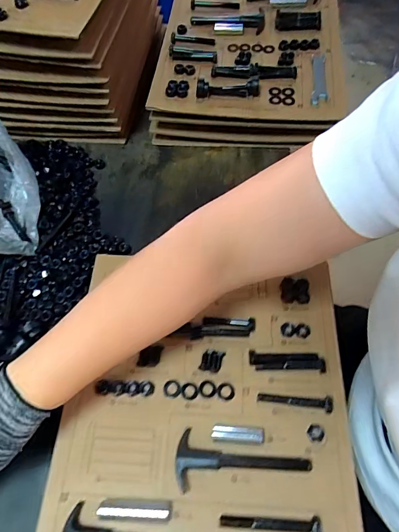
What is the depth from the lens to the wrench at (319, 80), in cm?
60.7
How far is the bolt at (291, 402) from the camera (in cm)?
39.6
